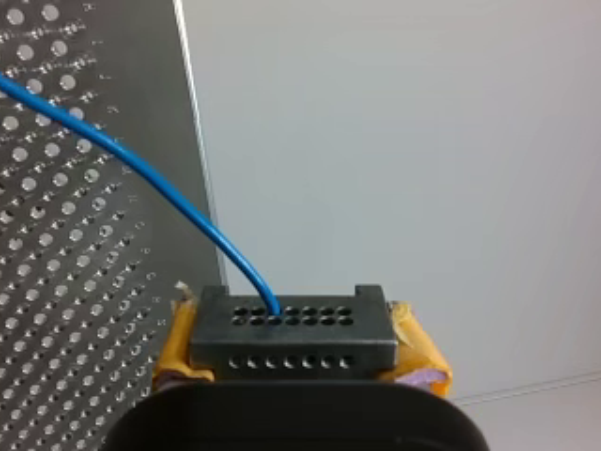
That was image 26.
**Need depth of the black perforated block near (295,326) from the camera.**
approx. 11.5 centimeters

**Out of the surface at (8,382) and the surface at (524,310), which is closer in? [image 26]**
the surface at (8,382)

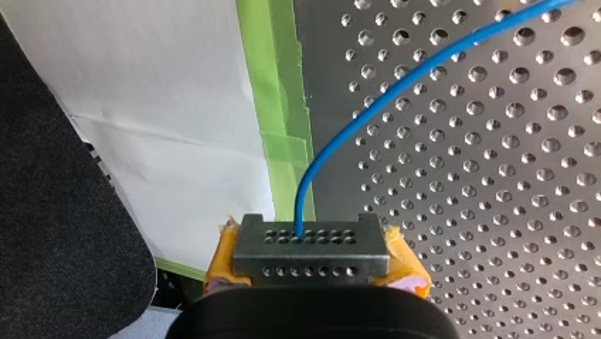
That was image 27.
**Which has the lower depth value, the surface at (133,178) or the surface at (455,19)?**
the surface at (455,19)

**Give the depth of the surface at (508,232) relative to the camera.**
approx. 28.1 centimeters

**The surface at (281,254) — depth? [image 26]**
approx. 104.9 centimeters

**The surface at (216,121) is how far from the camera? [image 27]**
approx. 34.4 centimeters

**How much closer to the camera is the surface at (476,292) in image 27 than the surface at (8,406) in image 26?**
9.8 centimeters

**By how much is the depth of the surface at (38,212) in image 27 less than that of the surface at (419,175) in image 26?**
64.0 centimeters

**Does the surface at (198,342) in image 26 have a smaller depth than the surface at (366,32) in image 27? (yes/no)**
yes

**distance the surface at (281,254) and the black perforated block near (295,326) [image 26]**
approx. 93.5 centimeters

